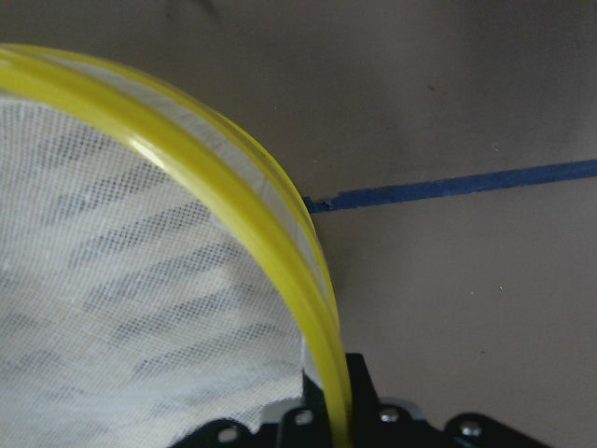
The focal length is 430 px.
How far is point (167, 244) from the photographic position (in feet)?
0.452

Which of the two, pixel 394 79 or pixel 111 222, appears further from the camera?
pixel 394 79

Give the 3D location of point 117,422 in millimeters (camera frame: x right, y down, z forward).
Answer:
(-70, 75, 161)

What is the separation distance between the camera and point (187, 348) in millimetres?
148

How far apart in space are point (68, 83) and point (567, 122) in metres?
0.249

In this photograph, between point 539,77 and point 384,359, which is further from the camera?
point 384,359

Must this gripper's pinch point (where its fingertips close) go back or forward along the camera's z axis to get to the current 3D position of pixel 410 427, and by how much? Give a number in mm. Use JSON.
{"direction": "back", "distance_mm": 51}

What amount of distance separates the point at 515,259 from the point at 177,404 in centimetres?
20.6

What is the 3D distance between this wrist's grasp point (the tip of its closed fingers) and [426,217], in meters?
0.125

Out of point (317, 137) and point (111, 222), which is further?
point (317, 137)

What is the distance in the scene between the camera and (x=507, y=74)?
0.764 feet

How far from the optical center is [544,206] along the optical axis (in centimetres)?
25.3

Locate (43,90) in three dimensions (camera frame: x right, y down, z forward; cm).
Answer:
(-5.5, -2.8, 9.1)

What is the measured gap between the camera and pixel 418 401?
0.281m

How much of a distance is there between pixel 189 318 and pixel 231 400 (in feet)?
0.123

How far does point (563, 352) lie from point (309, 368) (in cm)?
22.7

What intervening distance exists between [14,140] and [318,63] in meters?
0.149

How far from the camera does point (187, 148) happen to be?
0.095 metres

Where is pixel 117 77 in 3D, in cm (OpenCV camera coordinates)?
(-4.7, -3.6, 10.8)

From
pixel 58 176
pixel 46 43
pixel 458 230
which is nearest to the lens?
pixel 58 176

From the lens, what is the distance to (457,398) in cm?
28.2

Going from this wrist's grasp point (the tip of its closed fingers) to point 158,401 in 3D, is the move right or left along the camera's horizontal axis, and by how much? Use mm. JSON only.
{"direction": "left", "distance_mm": 64}

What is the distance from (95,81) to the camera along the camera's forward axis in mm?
96

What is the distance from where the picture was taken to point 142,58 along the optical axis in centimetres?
21.9

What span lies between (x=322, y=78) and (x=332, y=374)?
6.39 inches

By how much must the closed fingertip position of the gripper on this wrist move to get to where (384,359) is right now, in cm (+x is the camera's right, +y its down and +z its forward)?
(4.0, 2.7, 11.2)

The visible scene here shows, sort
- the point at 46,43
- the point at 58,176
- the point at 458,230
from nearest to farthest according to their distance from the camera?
1. the point at 58,176
2. the point at 46,43
3. the point at 458,230
